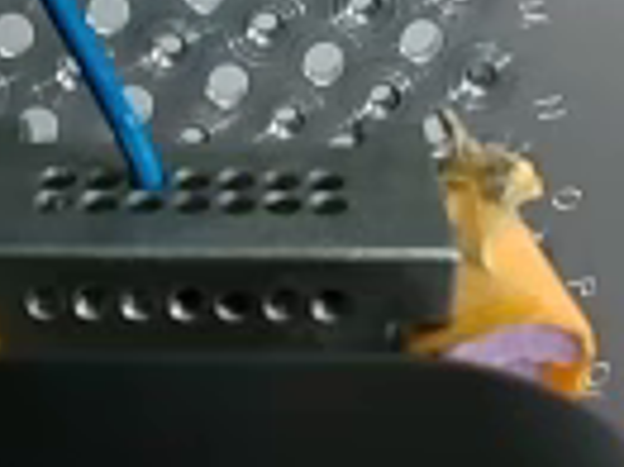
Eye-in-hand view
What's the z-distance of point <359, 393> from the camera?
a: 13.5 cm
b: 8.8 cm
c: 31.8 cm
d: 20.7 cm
b
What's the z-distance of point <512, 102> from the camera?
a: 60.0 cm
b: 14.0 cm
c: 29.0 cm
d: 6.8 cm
c
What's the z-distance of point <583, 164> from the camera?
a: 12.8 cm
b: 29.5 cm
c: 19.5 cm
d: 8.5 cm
b
